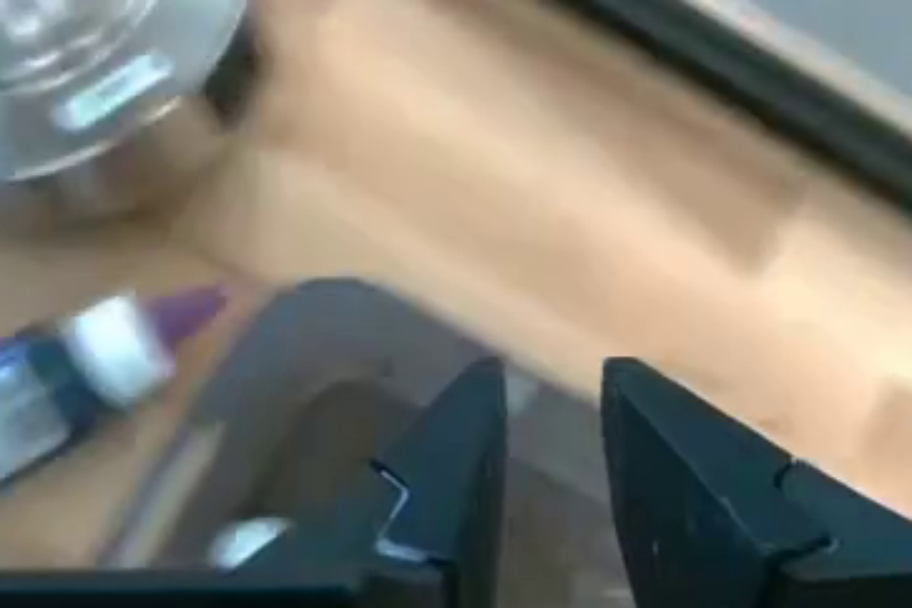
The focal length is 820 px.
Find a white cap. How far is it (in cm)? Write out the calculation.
Pixel: (109, 332)
Edges: (93, 305), (143, 395)
Span in pixels = sqrt((143 - 93)**2 + (395 - 305)**2) = 103 px
True span ~ 2.8 cm
Depth = focal length * true span / span in pixels = 820 * 2.8 / 103 = 22.3 cm
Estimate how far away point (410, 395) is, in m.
0.245
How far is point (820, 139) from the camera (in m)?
0.278
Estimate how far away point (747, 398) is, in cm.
26.2
